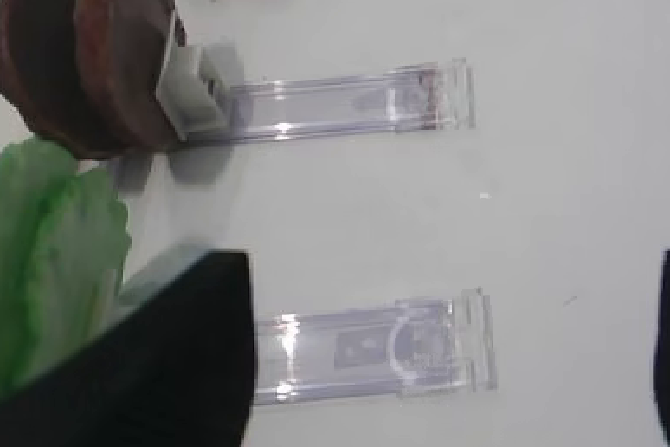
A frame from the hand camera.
### Left or right: where is the lettuce located at column 28, row 262 relative to the jaws?
Left

